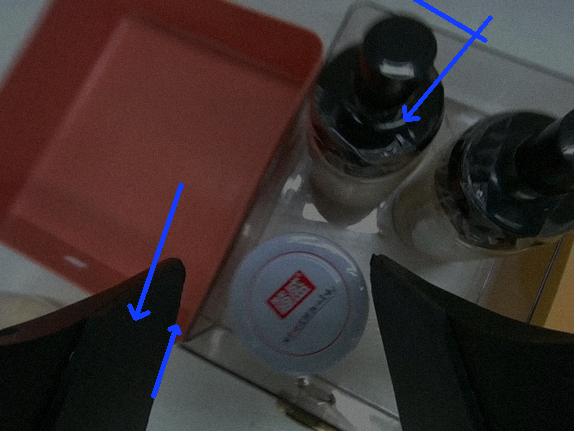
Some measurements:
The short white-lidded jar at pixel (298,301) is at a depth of 15.4cm.
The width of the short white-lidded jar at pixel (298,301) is 6.0cm.
